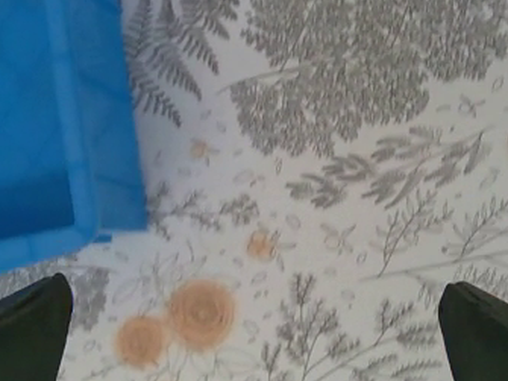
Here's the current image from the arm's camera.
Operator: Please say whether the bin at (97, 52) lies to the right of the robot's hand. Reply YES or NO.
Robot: NO
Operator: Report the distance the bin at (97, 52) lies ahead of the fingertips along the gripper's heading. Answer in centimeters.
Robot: 19.0 centimeters
